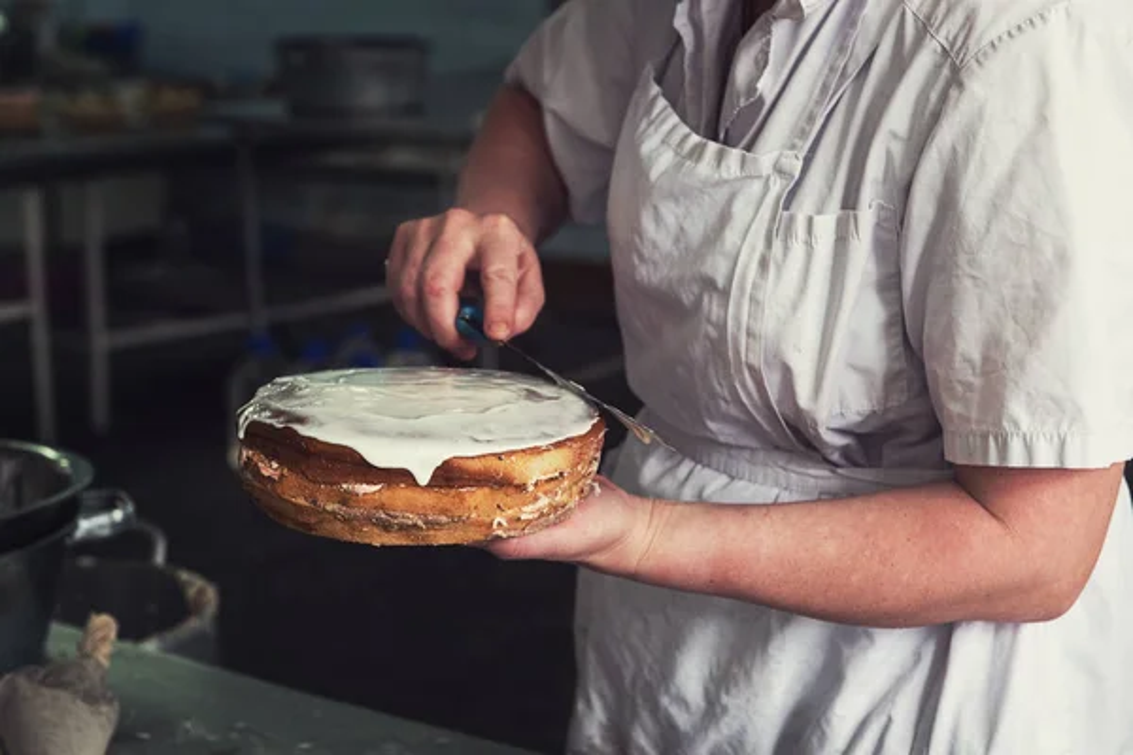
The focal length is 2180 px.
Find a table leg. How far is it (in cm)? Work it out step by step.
Location: (38, 310)
Edge pixels: (33, 189), (46, 442)
Size in the image = √((46 − 33)² + (442 − 189)²) = 253 px
Real size ≈ 56.7 cm
Depth = focal length × real size / size in the image = 2180 × 56.7 / 253 = 488.6 cm
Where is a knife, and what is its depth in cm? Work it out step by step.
Location: (480, 336)
Edge pixels: (457, 314), (671, 450)
Size in the image = √((671 − 457)² + (450 − 314)²) = 254 px
Real size ≈ 20.1 cm
Depth = focal length × real size / size in the image = 2180 × 20.1 / 254 = 172.5 cm
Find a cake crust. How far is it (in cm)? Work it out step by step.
Location: (406, 503)
Edge pixels: (244, 484), (588, 491)
Size in the image = √((588 − 244)² + (491 − 484)²) = 344 px
Real size ≈ 23.8 cm
Depth = focal length × real size / size in the image = 2180 × 23.8 / 344 = 150.8 cm
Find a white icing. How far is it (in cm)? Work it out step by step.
Location: (422, 414)
Edge pixels: (240, 410), (595, 418)
Size in the image = √((595 − 240)² + (418 − 410)²) = 355 px
Real size ≈ 25.7 cm
Depth = focal length × real size / size in the image = 2180 × 25.7 / 355 = 157.8 cm
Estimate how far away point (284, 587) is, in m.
4.076
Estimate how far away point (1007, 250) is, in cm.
151.0
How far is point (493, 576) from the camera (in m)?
4.224
